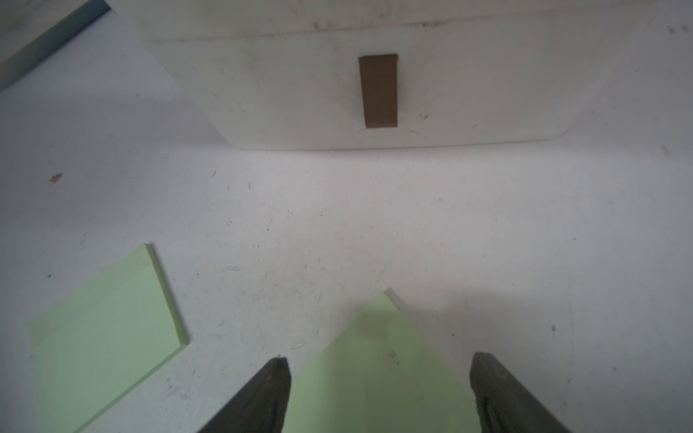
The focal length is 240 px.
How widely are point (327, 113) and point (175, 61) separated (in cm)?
8.1

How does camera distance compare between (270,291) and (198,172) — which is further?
(198,172)

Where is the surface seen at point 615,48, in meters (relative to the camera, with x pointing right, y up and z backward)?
(0.114, 0.073, -0.108)

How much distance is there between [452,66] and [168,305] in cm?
20.0

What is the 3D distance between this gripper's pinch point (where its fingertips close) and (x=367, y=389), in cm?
3.8

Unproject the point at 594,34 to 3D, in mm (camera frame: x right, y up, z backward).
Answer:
(100, 76, -103)

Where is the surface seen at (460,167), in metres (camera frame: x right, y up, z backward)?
(0.069, 0.036, -0.166)

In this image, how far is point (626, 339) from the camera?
121 mm

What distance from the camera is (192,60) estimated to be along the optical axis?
123mm

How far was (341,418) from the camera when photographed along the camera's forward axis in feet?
0.387

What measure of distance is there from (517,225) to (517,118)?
0.061 meters

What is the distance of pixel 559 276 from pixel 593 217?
4.5 centimetres

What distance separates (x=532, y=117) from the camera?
0.146 meters

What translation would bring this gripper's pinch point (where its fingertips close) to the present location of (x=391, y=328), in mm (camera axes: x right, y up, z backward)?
(12, -2, -37)

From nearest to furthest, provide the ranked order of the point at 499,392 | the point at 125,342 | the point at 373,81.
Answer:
1. the point at 499,392
2. the point at 373,81
3. the point at 125,342

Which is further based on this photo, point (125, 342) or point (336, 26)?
point (125, 342)

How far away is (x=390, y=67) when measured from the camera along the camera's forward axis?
115 millimetres

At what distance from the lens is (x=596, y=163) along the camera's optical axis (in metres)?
0.160

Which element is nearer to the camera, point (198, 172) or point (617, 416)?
point (617, 416)

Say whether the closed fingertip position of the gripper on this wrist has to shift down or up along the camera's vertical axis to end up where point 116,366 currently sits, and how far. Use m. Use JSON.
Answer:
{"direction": "down", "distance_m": 0.024}

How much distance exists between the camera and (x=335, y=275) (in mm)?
147

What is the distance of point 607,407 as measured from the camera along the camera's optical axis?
4.39 inches

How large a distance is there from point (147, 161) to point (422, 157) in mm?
218

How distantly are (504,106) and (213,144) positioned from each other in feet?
0.683

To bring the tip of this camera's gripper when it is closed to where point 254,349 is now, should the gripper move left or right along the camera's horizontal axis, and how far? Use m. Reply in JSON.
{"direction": "left", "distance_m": 0.063}

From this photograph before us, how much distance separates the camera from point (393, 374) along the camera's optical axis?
0.123 m

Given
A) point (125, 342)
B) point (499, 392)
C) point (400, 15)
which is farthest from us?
point (125, 342)
